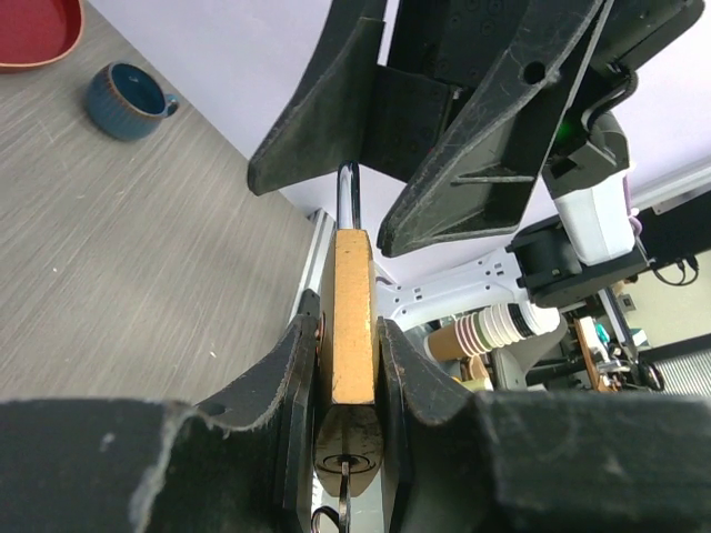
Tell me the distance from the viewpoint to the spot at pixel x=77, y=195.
47.7 centimeters
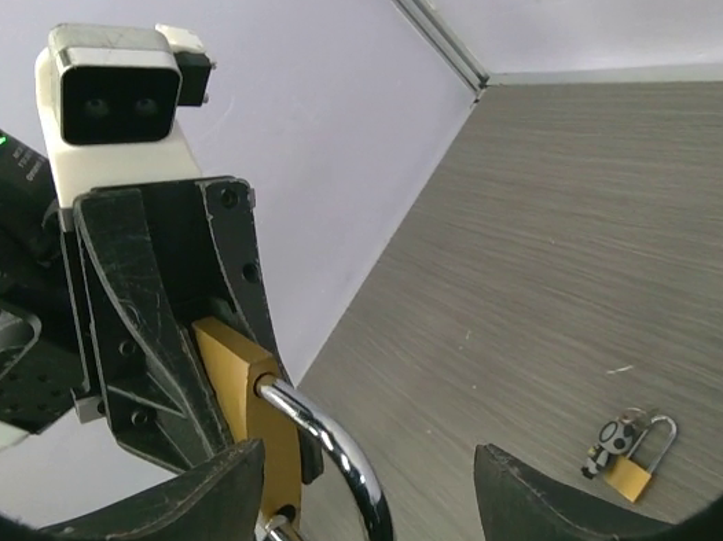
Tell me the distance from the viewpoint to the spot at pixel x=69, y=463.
72.9 centimeters
